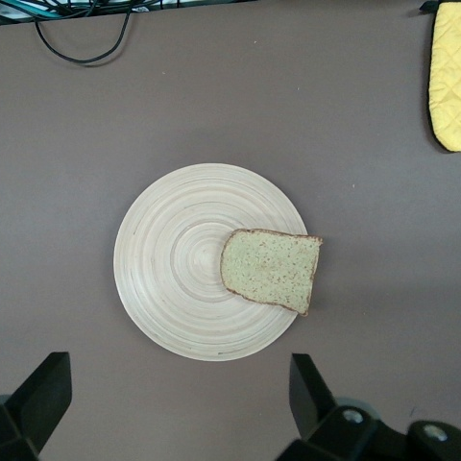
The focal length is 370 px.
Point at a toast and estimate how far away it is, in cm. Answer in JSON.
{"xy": [270, 270], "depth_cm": 55.5}
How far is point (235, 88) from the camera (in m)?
0.600
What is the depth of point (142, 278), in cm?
59.1
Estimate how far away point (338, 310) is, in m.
0.602
